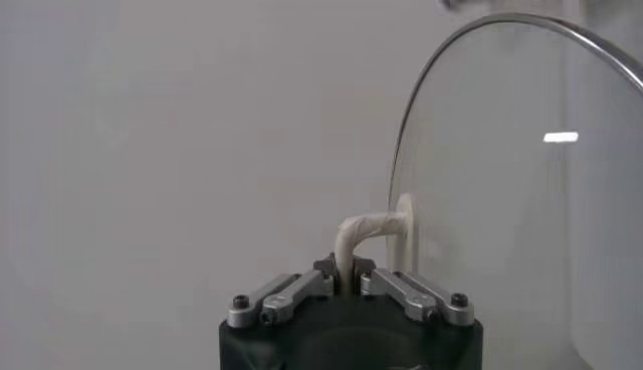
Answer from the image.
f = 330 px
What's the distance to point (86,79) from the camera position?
61.7 centimeters.
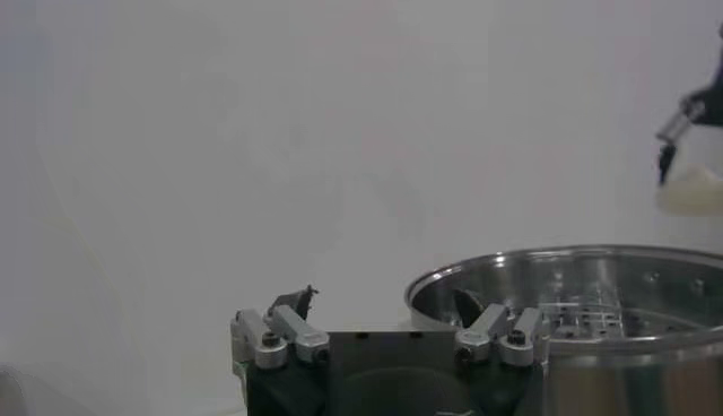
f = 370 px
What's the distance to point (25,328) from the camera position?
60.2 centimeters.
